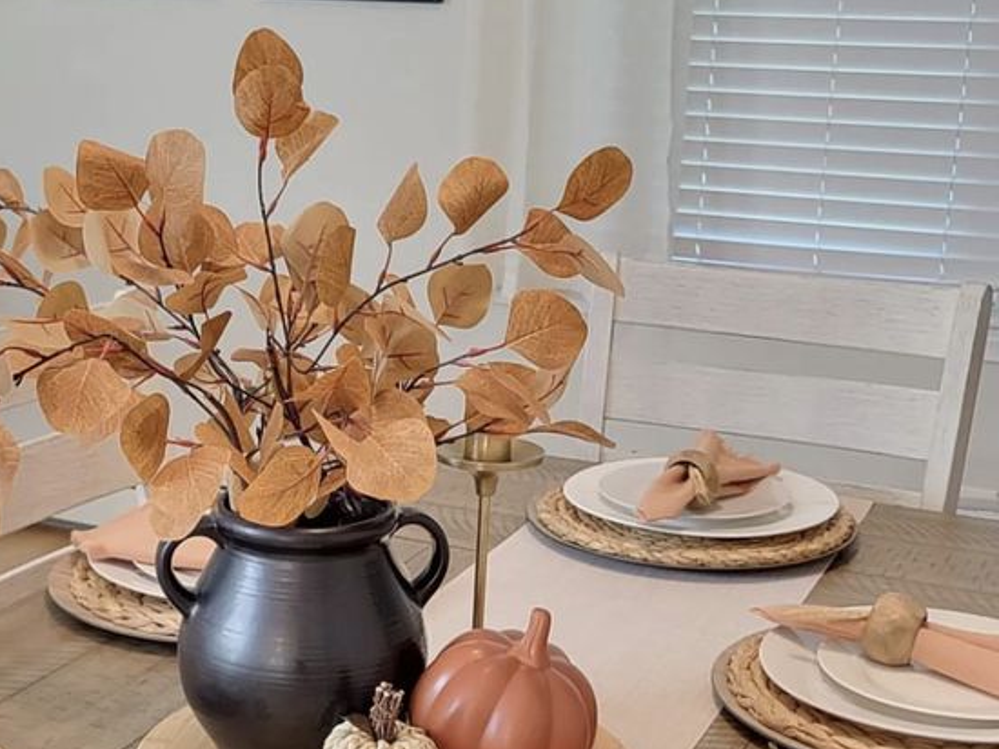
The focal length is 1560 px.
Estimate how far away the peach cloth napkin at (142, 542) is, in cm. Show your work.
Edge pixels: (75, 535), (213, 550)
Actual size ~ 12.2 cm
Size in the image = sqrt((213 - 75)**2 + (550 - 535)**2) = 139 px
Depth = focal length * actual size / size in the image = 1560 * 12.2 / 139 = 136.9 cm
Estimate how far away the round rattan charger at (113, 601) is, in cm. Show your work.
Edge pixels: (49, 573), (176, 644)
Actual size ~ 12.2 cm
Size in the image = sqrt((176 - 49)**2 + (644 - 573)**2) = 145 px
Depth = focal length * actual size / size in the image = 1560 * 12.2 / 145 = 131.3 cm
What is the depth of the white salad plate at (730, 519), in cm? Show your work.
Edge pixels: (562, 486), (838, 512)
Actual size ~ 27.4 cm
Size in the image = sqrt((838 - 562)**2 + (512 - 486)**2) = 277 px
Depth = focal length * actual size / size in the image = 1560 * 27.4 / 277 = 154.3 cm
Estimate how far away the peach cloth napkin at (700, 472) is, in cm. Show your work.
Edge pixels: (639, 512), (777, 467)
Actual size ~ 14.2 cm
Size in the image = sqrt((777 - 639)**2 + (512 - 467)**2) = 145 px
Depth = focal length * actual size / size in the image = 1560 * 14.2 / 145 = 152.8 cm
